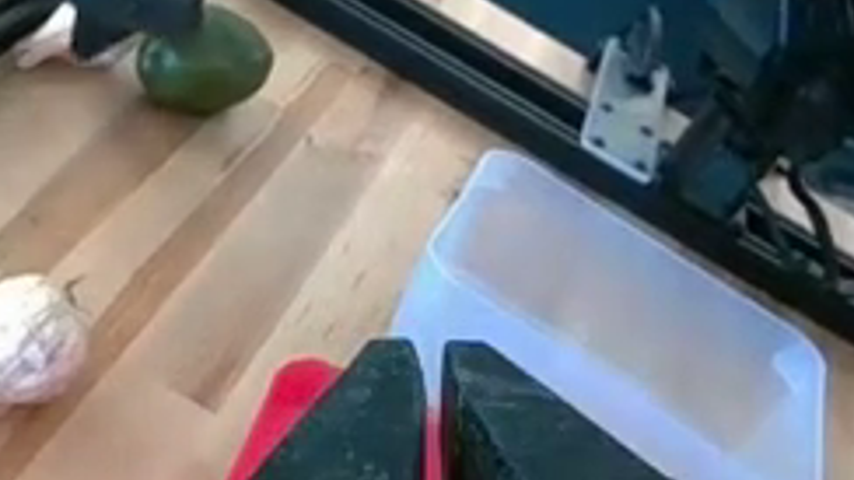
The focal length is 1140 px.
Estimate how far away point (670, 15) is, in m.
0.840
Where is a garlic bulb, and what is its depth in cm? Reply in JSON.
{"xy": [22, 338], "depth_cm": 37.9}
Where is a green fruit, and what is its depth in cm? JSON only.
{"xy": [201, 71], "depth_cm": 56.1}
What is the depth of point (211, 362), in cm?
45.7
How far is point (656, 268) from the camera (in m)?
0.561
